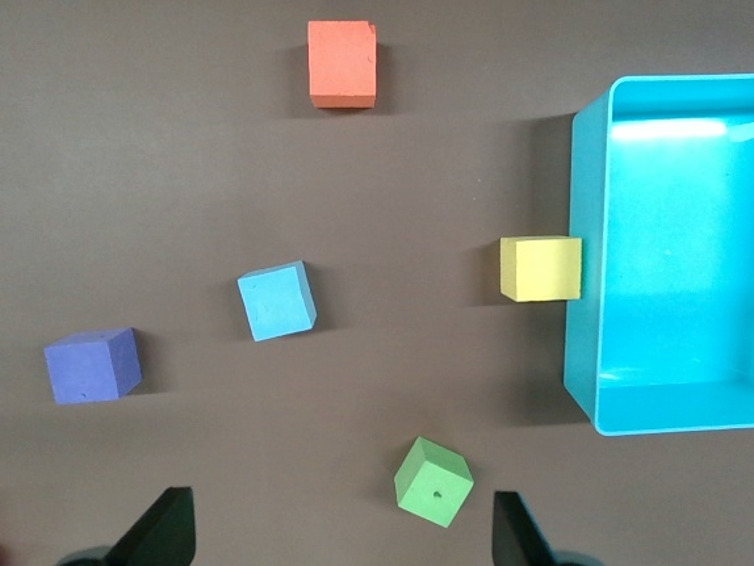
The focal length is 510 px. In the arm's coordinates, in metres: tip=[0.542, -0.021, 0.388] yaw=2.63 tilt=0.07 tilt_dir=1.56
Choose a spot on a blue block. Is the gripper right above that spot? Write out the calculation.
Blue block: pixel (93, 367)
Spot straight below the gripper: (356, 310)
Gap right in the image ≈ -0.254 m
Gap up in the image ≈ -0.040 m
Image right, in the arm's axes = (cos(yaw), sin(yaw)) = (cos(2.63), sin(2.63)) = (-0.872, 0.490)
Image up, in the arm's axes = (-sin(yaw), cos(yaw)) = (-0.490, -0.872)
Move = gap right · image right + gap up · image up = -0.254 · (-0.872, 0.490) + (-0.040) · (-0.490, -0.872) = (0.241, -0.090) m
Target = tip + move = (0.542, -0.021) + (0.241, -0.090) = (0.783, -0.111) m
Length of the move = √(0.241² + (-0.090)²) = 0.257 m
Lined up (within 0.02 m)? 0.257 ≥ 0.02, so no
